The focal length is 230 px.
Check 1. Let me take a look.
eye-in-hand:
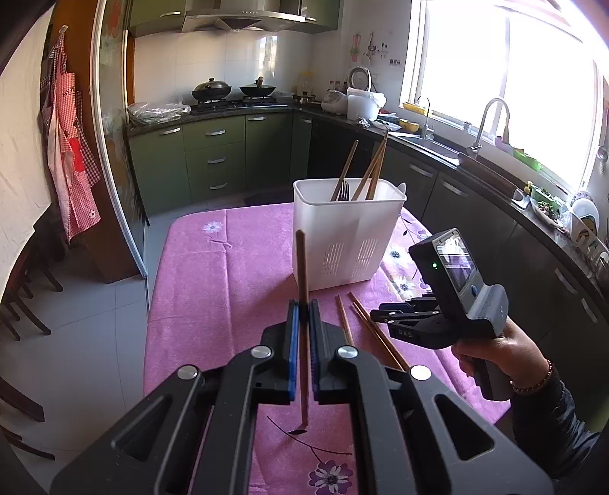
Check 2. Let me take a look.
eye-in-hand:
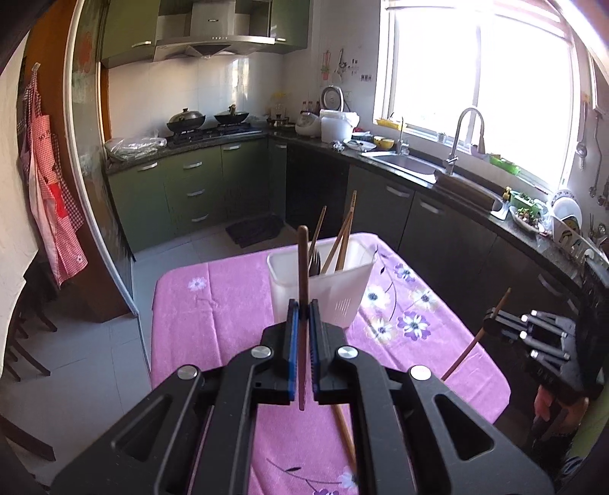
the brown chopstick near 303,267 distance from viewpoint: 12.1 cm
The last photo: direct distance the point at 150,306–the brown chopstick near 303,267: 151.6 cm
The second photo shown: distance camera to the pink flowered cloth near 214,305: 43.0 cm
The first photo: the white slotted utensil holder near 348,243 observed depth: 30.4 cm
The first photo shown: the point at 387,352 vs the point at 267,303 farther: the point at 267,303
